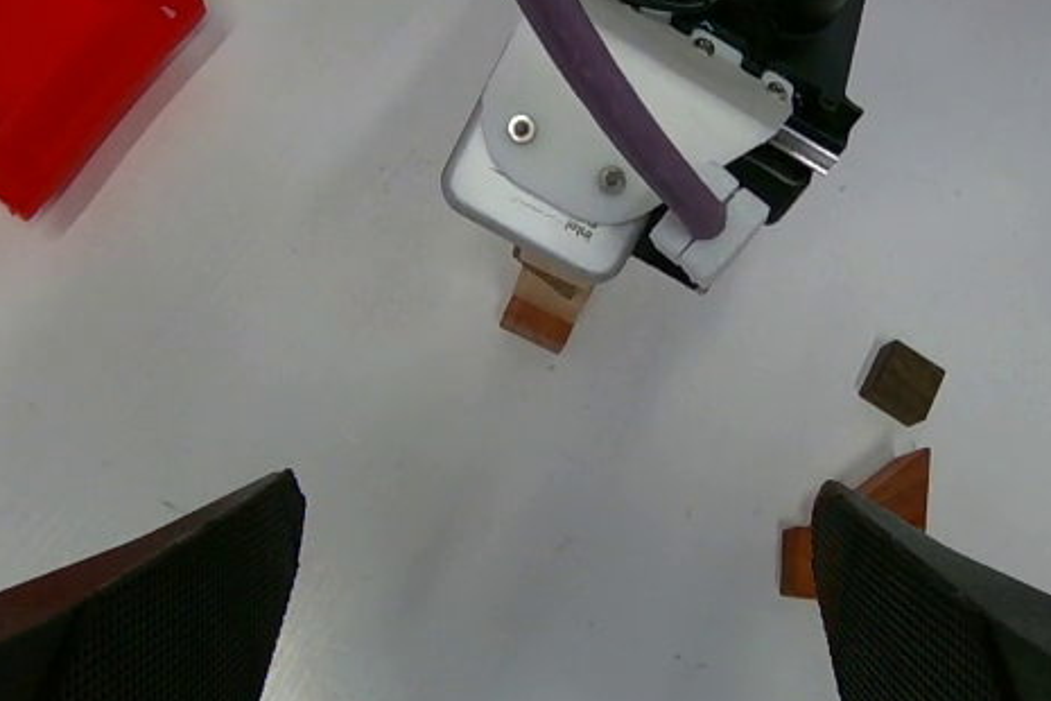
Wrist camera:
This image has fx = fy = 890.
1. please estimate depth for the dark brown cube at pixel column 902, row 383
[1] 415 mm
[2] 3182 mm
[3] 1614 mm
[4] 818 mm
[1] 415 mm
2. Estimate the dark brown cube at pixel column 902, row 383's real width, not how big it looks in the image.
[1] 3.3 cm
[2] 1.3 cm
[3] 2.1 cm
[1] 3.3 cm
